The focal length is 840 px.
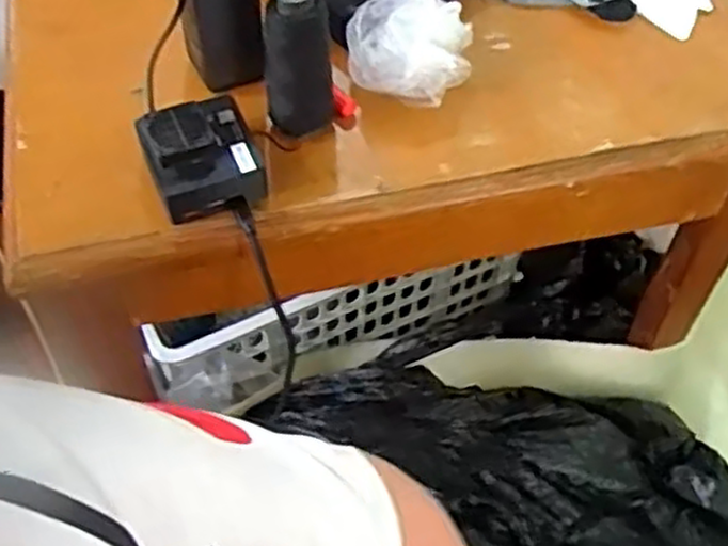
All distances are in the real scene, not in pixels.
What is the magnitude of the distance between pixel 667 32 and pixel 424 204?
0.936ft

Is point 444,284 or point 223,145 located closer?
point 223,145

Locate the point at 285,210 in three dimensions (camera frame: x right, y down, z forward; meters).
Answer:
(-0.054, -0.043, 0.576)

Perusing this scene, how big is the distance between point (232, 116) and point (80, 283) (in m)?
0.15

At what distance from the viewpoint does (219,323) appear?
0.88m

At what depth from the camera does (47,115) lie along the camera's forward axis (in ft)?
2.10

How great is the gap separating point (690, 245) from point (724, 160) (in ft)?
0.52

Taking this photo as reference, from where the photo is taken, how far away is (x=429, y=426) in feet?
2.61

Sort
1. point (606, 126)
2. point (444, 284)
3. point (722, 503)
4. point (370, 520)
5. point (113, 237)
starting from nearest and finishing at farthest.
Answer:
1. point (370, 520)
2. point (113, 237)
3. point (606, 126)
4. point (722, 503)
5. point (444, 284)

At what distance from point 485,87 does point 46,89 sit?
0.34 metres

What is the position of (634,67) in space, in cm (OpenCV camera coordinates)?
(21.9, -16.6, 67.0)

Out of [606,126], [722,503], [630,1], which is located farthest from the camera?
[722,503]

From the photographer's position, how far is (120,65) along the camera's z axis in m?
0.66

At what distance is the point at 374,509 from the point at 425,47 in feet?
1.28

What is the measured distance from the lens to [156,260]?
565mm

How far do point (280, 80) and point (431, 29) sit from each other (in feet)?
0.44

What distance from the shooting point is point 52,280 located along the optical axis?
556mm

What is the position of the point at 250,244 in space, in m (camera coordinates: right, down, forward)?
(-0.078, -0.020, 0.578)

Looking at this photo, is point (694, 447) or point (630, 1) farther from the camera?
point (694, 447)

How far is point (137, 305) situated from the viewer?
24.53 inches

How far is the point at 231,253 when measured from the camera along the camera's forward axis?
579 mm

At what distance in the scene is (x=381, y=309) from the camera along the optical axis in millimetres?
1017

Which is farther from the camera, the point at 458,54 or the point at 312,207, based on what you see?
the point at 458,54
